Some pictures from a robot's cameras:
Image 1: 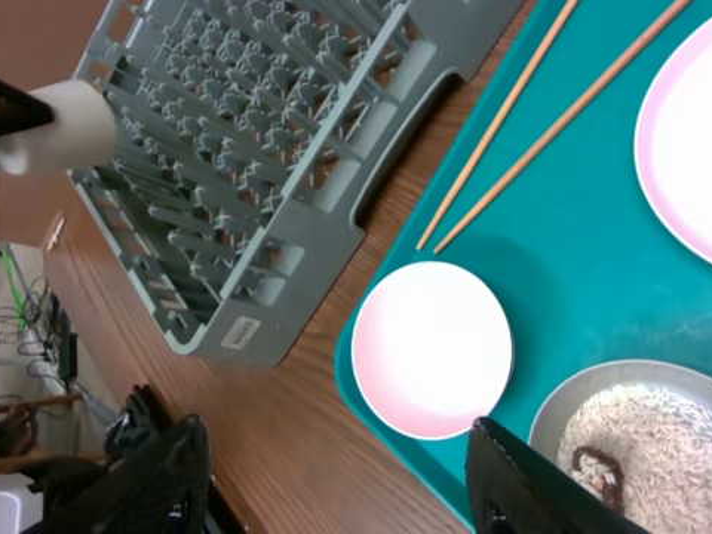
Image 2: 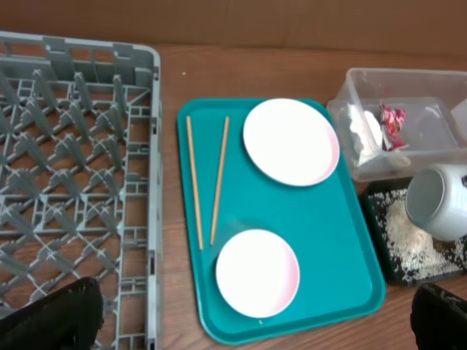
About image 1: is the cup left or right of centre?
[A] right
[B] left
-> B
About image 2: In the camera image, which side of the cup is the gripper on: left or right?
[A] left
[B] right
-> A
